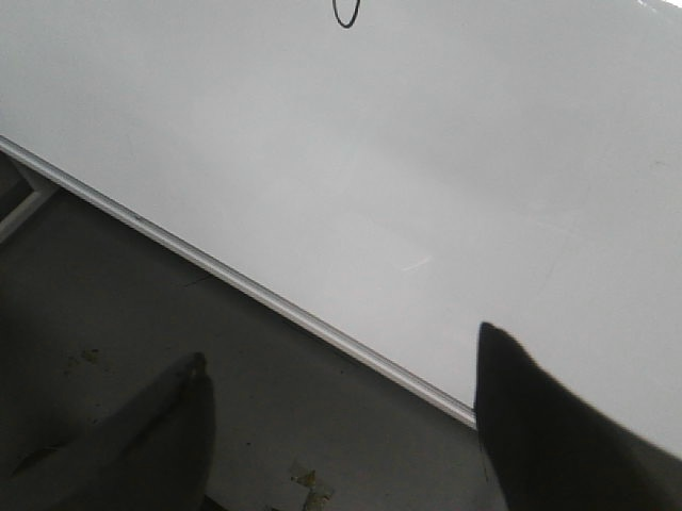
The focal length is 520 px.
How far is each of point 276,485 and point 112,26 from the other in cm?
91.2

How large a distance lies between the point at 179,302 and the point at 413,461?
630mm

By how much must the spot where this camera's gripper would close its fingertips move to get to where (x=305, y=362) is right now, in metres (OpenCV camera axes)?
(-0.076, 0.236, 1.064)

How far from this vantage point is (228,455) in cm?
108.4

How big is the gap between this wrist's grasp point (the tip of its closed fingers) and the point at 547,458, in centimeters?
4.6

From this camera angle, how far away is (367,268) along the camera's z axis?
440 millimetres

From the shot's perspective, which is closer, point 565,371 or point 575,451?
point 575,451

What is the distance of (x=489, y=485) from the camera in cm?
109.3

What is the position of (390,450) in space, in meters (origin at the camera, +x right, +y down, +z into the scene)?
(0.111, 0.436, 1.109)

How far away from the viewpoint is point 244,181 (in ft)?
1.495

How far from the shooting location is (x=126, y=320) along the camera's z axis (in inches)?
47.46

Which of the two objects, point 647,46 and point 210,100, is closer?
point 647,46

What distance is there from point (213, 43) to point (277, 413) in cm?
88.4

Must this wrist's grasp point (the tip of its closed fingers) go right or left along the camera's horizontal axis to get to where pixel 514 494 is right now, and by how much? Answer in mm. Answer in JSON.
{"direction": "right", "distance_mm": 29}

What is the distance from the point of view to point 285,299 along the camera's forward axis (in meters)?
0.492

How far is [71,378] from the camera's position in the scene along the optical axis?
1.138 meters

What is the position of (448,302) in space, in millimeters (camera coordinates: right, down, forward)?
(88, 48, 421)

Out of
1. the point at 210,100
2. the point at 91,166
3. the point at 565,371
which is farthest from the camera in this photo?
the point at 91,166

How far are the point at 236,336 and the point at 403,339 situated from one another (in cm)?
81.0

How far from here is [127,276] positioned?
4.125 feet

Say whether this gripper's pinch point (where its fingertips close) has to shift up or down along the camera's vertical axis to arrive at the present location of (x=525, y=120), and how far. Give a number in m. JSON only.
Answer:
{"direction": "up", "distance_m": 0.111}

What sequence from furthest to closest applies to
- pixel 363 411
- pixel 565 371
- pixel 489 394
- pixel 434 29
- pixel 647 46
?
pixel 363 411, pixel 565 371, pixel 434 29, pixel 647 46, pixel 489 394

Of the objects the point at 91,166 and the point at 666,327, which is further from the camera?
the point at 91,166

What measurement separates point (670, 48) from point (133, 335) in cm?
114.9

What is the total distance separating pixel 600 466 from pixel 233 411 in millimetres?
1135

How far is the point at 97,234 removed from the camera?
1.307 m

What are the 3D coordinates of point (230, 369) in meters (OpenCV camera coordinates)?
(-0.237, 0.280, 1.164)
